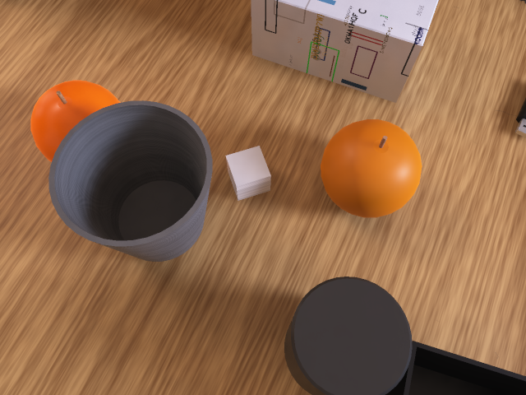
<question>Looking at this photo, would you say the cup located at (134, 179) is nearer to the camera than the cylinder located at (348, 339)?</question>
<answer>Nope</answer>
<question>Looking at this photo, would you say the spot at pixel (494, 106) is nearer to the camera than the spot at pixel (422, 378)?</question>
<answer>Nope</answer>
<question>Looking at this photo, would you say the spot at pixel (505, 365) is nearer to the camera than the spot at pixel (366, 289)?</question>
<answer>Nope</answer>
